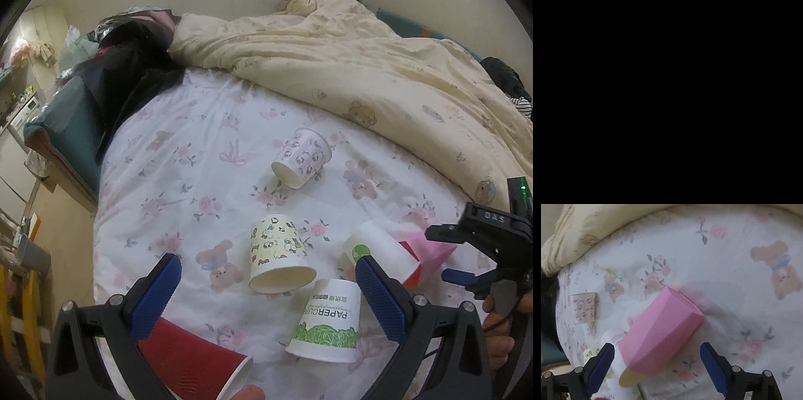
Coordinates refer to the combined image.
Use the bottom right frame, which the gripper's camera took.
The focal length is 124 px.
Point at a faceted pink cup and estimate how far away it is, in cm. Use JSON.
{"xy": [662, 329], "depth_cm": 11.4}
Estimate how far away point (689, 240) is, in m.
0.128
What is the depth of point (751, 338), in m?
0.101
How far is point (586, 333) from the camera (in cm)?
31.6
